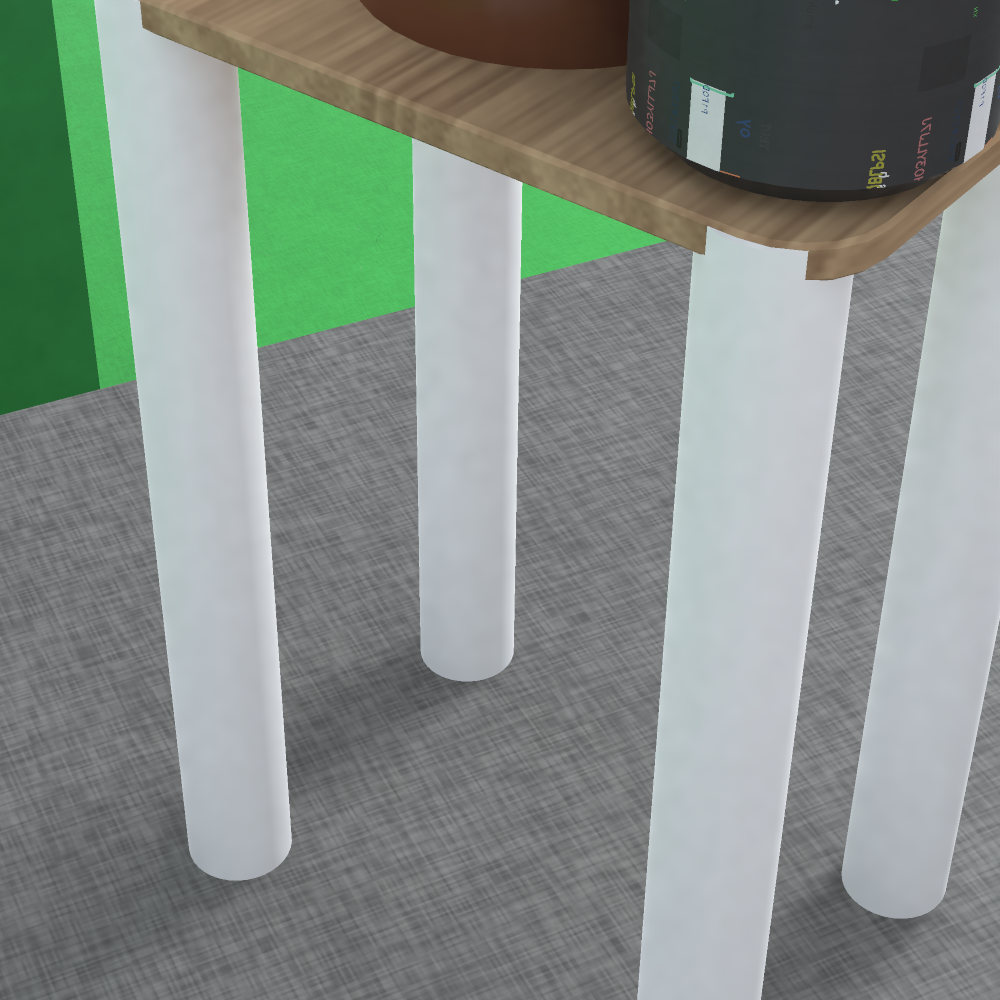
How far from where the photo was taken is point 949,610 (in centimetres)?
54.7

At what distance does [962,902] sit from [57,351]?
4.277ft

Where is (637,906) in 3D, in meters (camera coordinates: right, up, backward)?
(0.038, -0.112, -0.619)

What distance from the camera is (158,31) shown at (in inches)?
18.14

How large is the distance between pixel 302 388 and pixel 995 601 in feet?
1.082

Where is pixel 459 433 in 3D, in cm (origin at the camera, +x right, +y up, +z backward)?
(-1.1, 1.9, -63.1)

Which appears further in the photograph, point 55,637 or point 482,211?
point 55,637

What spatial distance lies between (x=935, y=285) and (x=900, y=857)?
0.175 meters

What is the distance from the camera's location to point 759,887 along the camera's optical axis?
19.41 inches

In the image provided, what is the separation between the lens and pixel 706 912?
493 millimetres

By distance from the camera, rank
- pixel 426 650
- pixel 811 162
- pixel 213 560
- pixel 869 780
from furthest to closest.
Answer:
pixel 426 650, pixel 869 780, pixel 213 560, pixel 811 162

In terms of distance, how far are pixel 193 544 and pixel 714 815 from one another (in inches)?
6.02

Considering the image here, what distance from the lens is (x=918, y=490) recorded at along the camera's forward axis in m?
0.532

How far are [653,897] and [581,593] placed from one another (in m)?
0.228

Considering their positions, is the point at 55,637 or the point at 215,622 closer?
the point at 215,622

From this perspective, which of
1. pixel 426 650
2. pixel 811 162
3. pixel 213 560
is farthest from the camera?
pixel 426 650

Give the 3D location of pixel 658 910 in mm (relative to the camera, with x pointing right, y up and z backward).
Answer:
(36, -92, -503)

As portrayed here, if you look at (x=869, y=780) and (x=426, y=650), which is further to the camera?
(x=426, y=650)

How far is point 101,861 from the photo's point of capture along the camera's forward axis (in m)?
0.631

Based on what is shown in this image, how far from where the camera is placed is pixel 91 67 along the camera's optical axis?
8.816 feet

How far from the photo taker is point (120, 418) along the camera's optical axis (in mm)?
794

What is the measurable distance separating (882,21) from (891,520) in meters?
0.399

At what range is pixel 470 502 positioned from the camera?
64.6cm
